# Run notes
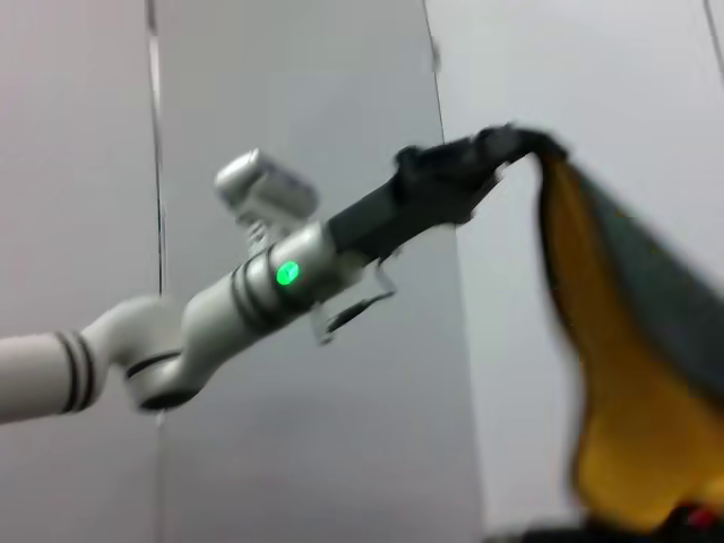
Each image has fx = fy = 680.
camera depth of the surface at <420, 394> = 83.0 cm
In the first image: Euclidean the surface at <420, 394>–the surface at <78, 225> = 43.1 cm
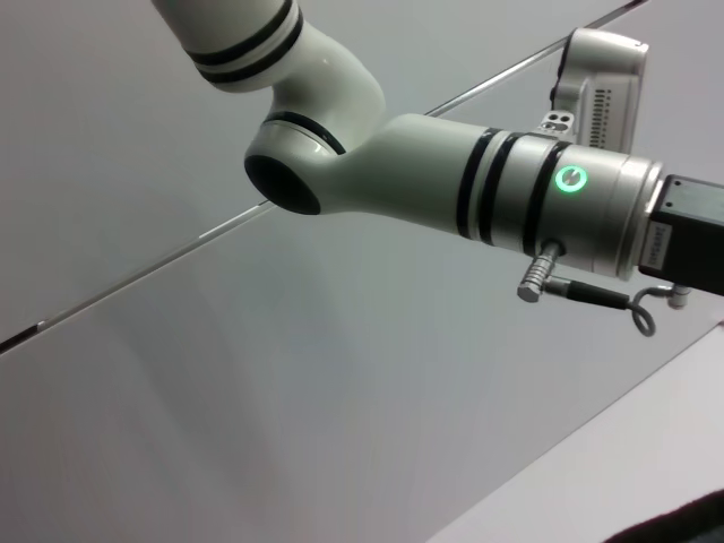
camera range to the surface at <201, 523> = 58.5 cm
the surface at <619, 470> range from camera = 68.6 cm
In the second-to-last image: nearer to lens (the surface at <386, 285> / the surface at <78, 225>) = the surface at <78, 225>
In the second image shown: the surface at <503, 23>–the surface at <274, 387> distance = 36.0 cm
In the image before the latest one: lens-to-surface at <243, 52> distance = 88.4 cm
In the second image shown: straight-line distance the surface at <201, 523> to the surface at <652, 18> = 59.7 cm
